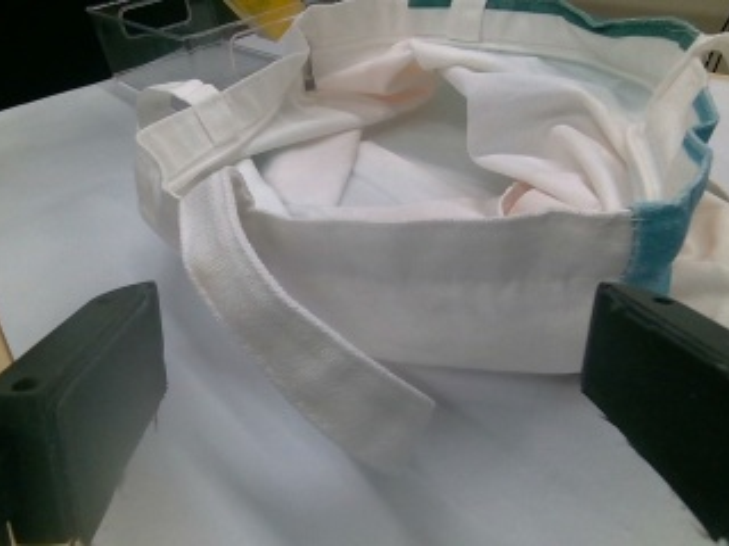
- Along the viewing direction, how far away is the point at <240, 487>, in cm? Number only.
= 17.5
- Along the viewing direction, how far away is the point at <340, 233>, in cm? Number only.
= 15.7
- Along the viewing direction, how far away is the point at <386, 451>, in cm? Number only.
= 14.0
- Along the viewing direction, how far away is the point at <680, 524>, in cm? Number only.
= 16.0
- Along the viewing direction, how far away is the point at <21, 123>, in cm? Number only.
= 47.0
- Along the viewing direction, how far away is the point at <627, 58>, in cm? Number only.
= 25.3
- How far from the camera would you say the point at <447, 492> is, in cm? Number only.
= 17.1
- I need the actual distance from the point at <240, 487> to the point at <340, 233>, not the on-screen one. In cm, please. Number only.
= 9.9
